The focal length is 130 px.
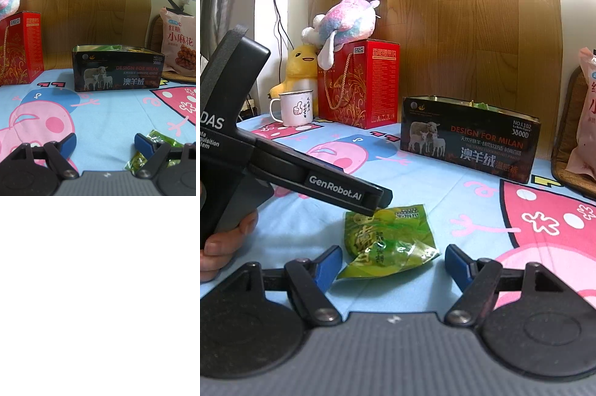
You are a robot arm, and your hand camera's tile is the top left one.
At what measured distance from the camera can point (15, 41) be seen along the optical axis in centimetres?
24.9

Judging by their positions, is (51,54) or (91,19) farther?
(51,54)

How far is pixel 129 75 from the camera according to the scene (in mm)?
260

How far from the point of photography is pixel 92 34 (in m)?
0.381

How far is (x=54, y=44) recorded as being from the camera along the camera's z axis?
38.5 cm

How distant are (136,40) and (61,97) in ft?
1.106

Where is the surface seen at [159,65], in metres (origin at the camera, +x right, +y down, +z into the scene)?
(0.137, -0.075, 0.257)

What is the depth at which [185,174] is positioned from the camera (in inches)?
1.79

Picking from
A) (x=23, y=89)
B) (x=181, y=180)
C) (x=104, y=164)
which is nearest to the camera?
(x=181, y=180)

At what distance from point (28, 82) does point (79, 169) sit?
0.281m

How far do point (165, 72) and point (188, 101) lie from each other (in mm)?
166

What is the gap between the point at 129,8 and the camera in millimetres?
327

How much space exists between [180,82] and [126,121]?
0.260 metres

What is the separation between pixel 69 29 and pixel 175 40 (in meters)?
0.353

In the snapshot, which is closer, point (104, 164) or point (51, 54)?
point (104, 164)

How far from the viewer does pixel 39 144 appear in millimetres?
149

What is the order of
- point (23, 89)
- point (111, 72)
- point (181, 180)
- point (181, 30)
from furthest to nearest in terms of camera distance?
point (181, 30), point (23, 89), point (111, 72), point (181, 180)

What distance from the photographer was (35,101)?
23.2 centimetres

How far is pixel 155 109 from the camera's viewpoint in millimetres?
213

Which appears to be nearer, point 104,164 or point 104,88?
point 104,164

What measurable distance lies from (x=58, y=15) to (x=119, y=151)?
41.3cm

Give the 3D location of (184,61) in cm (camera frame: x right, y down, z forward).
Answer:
(29.5, -13.2, 35.0)

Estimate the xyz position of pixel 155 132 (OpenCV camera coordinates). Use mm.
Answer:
(83, 50, 166)
